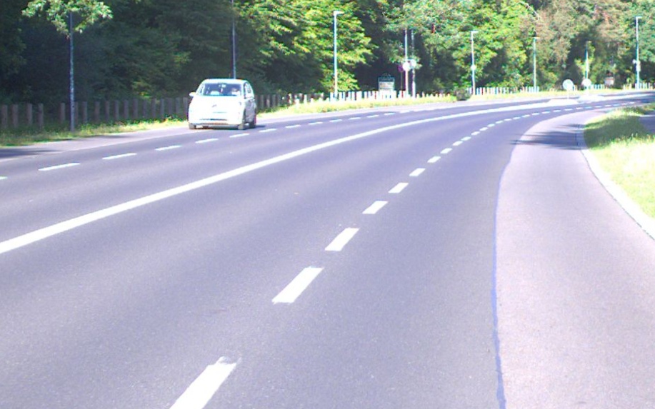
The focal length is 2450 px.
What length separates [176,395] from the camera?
11.6m

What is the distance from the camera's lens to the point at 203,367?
1263 centimetres

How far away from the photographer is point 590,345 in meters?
13.9

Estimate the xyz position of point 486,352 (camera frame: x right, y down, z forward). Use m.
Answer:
(0.87, 0.81, 13.46)

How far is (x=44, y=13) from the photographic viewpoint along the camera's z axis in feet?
235

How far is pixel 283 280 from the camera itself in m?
17.8

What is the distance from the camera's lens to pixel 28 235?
23071 mm

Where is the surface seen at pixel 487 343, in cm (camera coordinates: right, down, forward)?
(91, 79, 1395)

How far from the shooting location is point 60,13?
235 feet

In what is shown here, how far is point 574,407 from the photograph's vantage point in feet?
36.6

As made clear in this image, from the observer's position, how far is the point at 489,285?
58.3 feet
